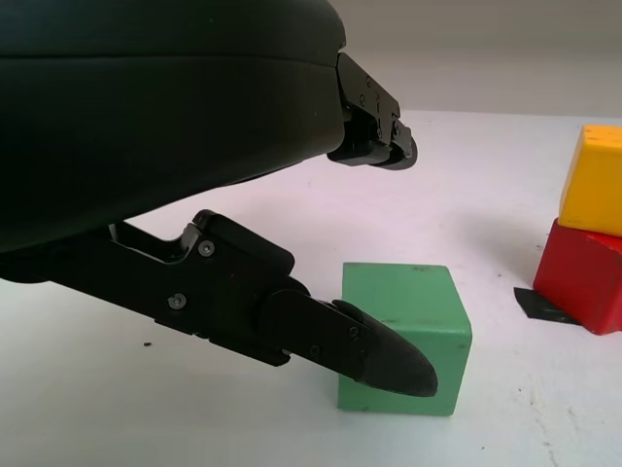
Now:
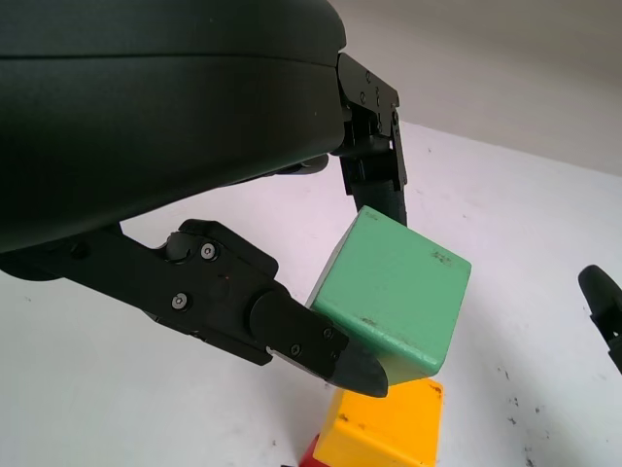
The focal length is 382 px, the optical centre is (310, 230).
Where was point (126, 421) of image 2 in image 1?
[359, 259]
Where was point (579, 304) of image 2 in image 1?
out of view
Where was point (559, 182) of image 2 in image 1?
out of view
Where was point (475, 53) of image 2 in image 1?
[605, 21]
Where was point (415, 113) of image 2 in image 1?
[549, 96]
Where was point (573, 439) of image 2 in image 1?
out of view
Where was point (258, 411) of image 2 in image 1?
[475, 257]
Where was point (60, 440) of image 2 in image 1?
[311, 266]
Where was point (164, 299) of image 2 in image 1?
on the gripper
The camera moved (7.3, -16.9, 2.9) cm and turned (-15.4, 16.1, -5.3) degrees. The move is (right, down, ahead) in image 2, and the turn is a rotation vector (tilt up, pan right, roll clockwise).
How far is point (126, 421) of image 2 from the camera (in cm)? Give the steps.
In image 1: (359, 259)
Lens distortion: small
With the camera's turn undone = (359, 259) rotated by (15.4, -16.1, 5.3) degrees = (252, 154)
Disparity in y = 154 - 421 = -267 px
Pixels from centre = 154 - 230 = -76 px
Depth = (focal length * move down - pixels from centre * move ahead) / disparity = (382 * (-16.9) - (-76) * 2.9) / (-267) = (-6455.8 - (-220.4)) / (-267) = -6235.4 / (-267) = 23.4 cm
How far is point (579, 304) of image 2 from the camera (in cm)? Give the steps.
In image 1: out of view, so can't triangulate
Depth: about 39.8 cm
